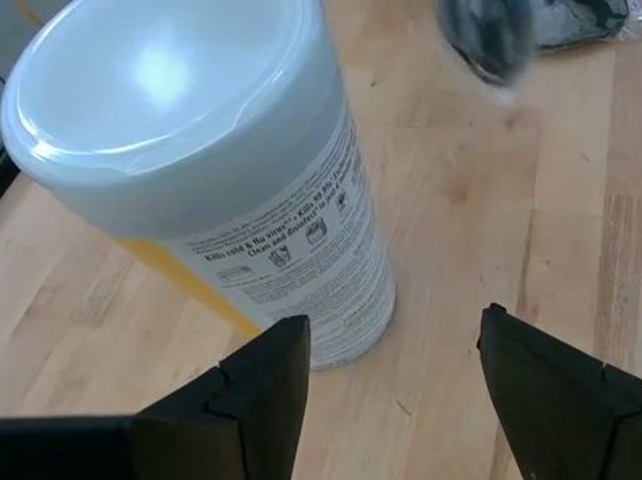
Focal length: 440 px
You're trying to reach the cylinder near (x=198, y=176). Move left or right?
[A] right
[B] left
B
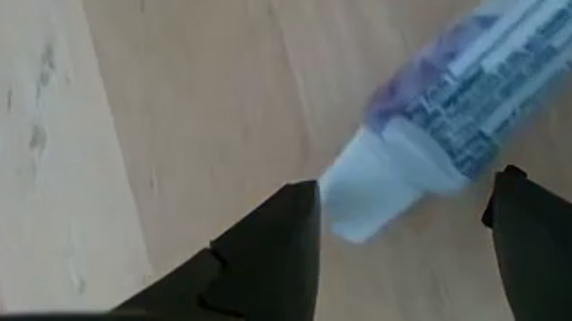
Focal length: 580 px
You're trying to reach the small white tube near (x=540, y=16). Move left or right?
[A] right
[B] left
A
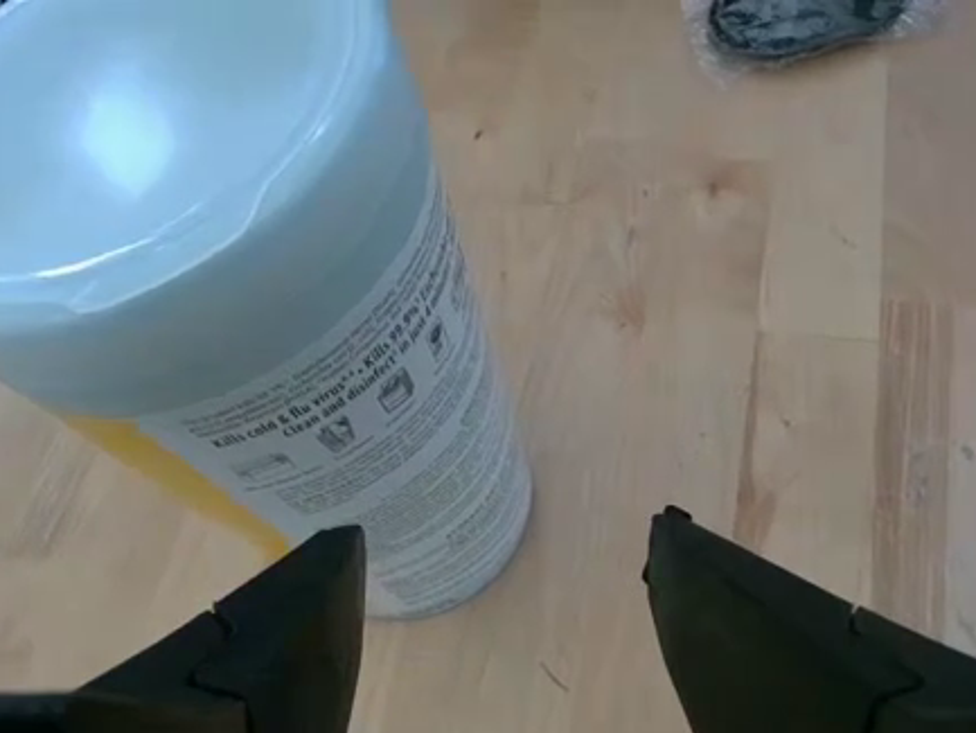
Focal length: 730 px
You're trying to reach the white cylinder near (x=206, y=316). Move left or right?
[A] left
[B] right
A
